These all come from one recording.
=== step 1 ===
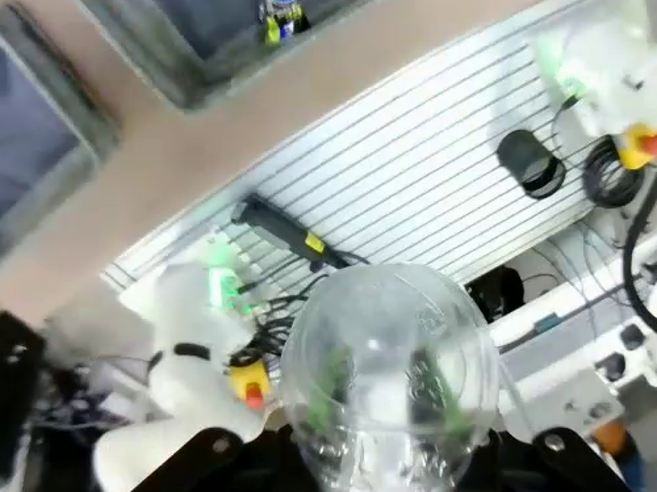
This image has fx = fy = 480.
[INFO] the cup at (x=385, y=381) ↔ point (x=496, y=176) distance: 761 millimetres.
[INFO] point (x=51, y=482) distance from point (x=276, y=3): 2575 millimetres.
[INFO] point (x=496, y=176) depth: 794 millimetres.
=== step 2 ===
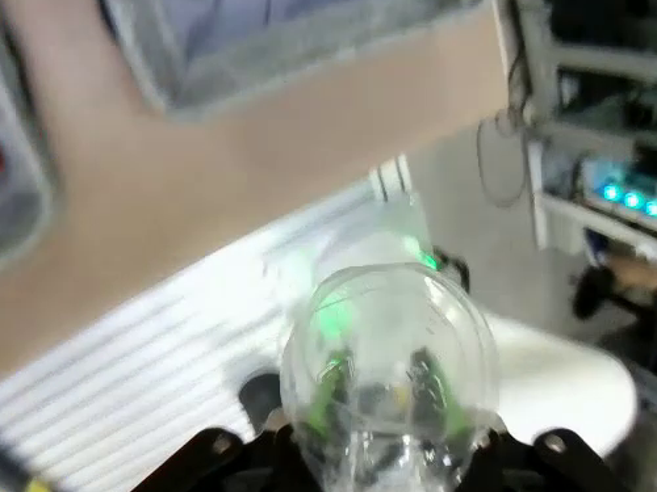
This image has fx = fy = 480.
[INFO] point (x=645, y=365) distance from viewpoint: 1827 millimetres.
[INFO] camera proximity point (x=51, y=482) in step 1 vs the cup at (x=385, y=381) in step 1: The cup at (x=385, y=381) in step 1.
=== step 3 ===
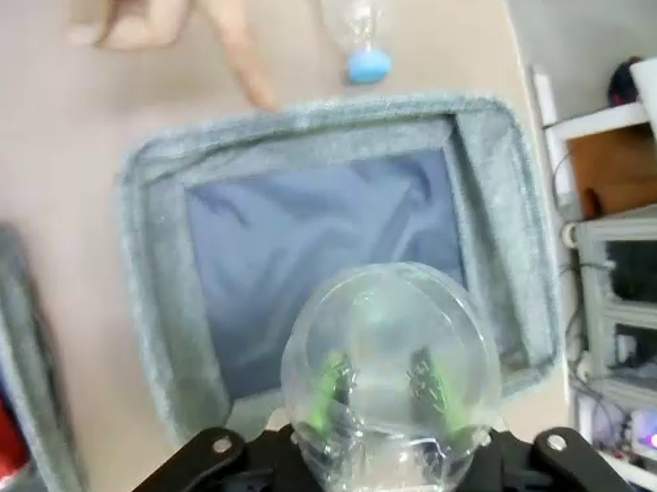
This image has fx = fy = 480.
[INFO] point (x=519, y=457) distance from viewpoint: 97 millimetres.
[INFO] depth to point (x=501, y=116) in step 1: 728 millimetres.
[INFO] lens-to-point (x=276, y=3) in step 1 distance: 404 millimetres.
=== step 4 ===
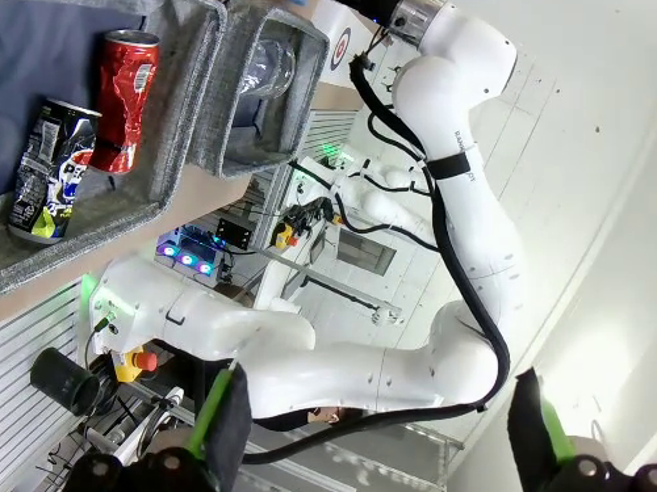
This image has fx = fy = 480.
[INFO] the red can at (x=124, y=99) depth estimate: 371 millimetres.
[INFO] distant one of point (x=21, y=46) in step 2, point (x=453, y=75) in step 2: Point (x=453, y=75) in step 2.
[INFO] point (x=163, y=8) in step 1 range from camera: 426 millimetres.
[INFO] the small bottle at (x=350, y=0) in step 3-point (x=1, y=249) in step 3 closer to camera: Point (x=1, y=249) in step 3.
